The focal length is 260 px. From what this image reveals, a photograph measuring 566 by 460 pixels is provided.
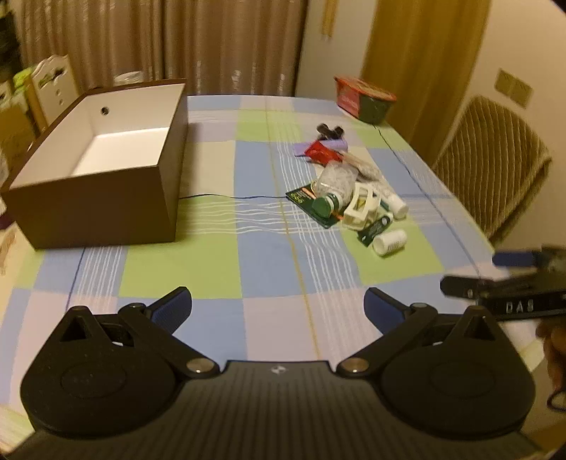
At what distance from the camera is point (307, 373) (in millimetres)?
57

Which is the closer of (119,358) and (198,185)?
(119,358)

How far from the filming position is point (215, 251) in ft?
1.058

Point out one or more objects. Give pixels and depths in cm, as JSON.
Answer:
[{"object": "brown box", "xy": [106, 155], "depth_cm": 44.2}]

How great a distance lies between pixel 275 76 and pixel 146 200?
1480 mm

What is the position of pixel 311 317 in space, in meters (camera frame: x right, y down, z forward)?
(0.036, 0.100, 0.273)

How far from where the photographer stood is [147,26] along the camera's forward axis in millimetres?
1034

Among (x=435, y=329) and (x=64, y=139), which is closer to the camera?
(x=435, y=329)

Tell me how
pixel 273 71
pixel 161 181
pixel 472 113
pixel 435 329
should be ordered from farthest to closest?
pixel 273 71 > pixel 472 113 > pixel 161 181 > pixel 435 329

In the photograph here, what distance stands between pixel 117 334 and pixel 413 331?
0.101m

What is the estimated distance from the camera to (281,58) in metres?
1.357

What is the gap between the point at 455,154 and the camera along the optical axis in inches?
33.28

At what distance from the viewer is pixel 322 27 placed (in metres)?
0.931

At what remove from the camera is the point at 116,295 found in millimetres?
257

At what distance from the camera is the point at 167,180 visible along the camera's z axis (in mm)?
289

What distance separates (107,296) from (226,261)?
154 millimetres

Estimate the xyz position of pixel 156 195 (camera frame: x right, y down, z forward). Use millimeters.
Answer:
(-132, -33, 263)

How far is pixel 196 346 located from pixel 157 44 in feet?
5.169
